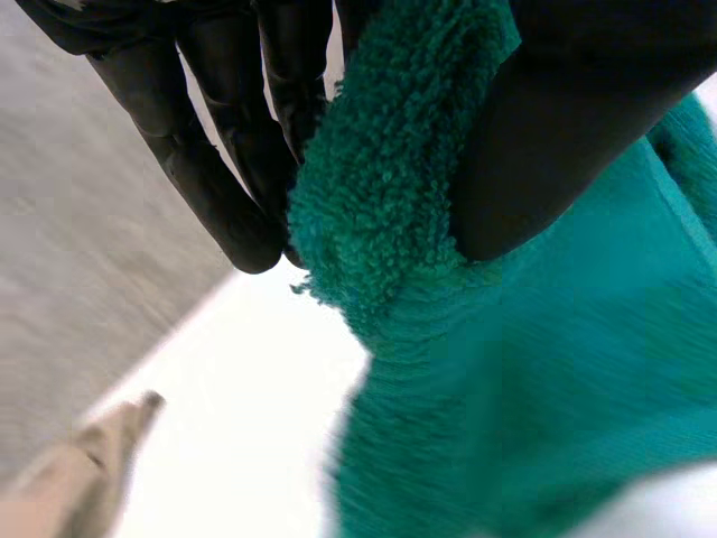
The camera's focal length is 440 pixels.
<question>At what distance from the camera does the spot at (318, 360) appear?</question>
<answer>Looks like 13.6 inches.</answer>
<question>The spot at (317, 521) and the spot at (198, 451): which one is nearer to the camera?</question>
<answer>It's the spot at (317, 521).</answer>
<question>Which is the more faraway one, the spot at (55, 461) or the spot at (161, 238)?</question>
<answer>The spot at (161, 238) is deeper.</answer>
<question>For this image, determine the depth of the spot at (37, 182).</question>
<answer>Depth: 20.8 inches.</answer>
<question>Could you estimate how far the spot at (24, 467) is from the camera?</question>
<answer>About 20.8 inches.</answer>
